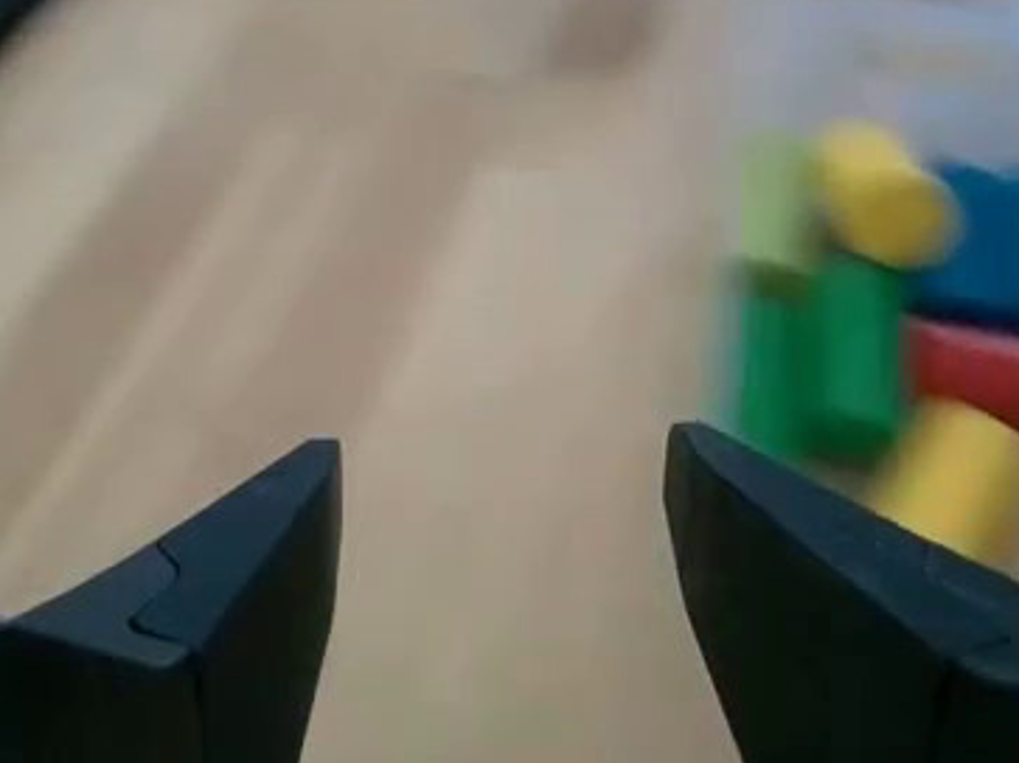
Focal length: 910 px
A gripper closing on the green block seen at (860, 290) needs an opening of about 1.0 inches.
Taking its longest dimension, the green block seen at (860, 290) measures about 2.7 inches.
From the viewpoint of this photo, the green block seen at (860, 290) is 11.4 inches away.
